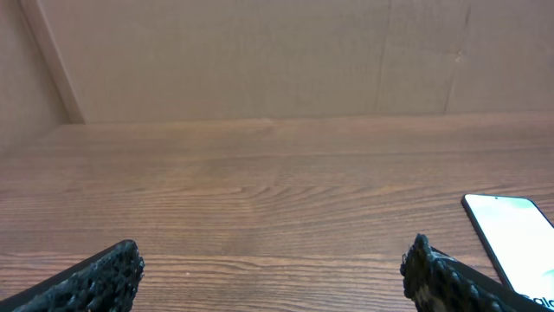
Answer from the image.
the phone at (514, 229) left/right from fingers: Right 25.8 cm.
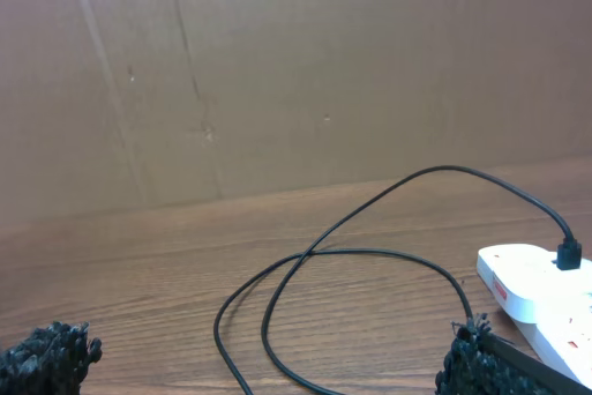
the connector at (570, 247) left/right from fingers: Right 21.5 cm.
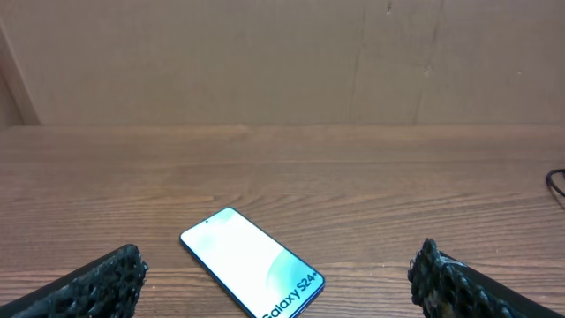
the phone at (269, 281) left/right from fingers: Left 1.3 cm.
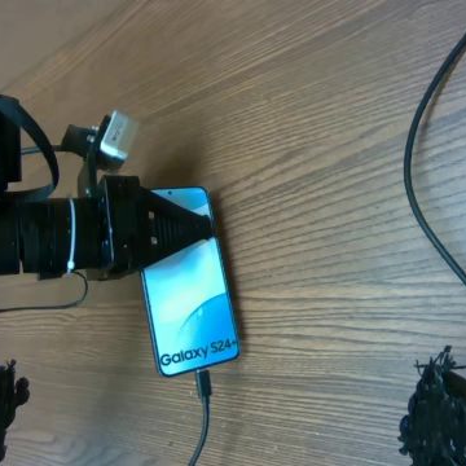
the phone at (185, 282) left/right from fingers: Left 2.9 cm.
